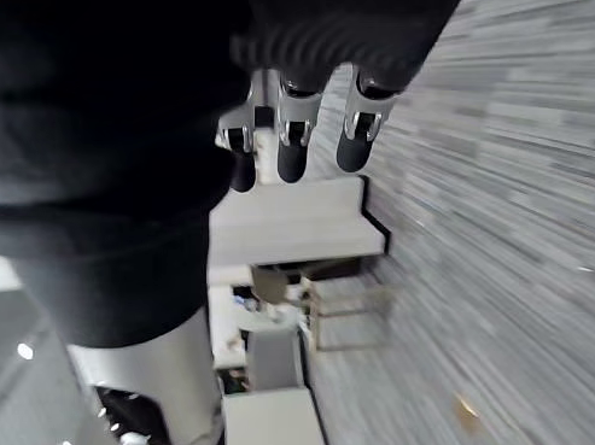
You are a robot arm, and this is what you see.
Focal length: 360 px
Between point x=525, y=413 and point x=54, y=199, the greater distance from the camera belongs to point x=525, y=413.
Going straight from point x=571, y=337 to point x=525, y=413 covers 34.4 cm.
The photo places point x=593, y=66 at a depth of 81.7 cm.
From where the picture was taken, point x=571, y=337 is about 93.5 cm away.
